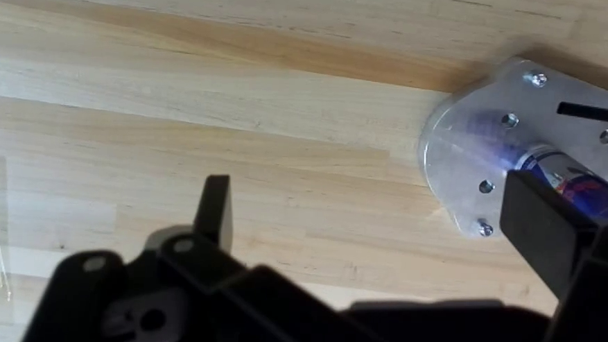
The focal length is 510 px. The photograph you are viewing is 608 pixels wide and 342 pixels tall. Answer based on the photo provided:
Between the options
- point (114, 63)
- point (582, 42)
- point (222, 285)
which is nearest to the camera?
point (222, 285)

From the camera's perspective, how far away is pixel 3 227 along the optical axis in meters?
0.527

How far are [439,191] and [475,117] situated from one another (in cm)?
8.2

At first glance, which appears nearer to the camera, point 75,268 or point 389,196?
point 75,268

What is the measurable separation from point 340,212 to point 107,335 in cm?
45.3

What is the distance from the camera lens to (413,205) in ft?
1.806

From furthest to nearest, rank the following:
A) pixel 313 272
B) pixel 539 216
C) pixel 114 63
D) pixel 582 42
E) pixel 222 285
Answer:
pixel 313 272
pixel 582 42
pixel 114 63
pixel 539 216
pixel 222 285

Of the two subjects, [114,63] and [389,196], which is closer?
[114,63]

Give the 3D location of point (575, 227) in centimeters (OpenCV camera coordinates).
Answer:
(6.7, 1.4, 13.2)

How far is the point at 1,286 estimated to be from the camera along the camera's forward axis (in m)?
0.556

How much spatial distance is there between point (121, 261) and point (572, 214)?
111 millimetres

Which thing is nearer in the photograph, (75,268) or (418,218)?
(75,268)

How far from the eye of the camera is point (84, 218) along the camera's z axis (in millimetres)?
530

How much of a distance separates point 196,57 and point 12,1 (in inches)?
6.72

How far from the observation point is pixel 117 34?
45.2 cm

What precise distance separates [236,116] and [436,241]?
0.847 ft

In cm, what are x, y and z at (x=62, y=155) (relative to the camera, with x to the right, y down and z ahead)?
(-24.3, -1.6, 49.8)

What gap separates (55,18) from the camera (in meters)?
0.442

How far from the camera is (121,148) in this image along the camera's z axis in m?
0.500

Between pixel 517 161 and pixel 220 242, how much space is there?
455 mm

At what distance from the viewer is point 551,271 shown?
14.3 cm

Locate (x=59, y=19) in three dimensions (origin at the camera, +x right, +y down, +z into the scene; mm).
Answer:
(-223, -138, 443)

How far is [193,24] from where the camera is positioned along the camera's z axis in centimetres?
45.4
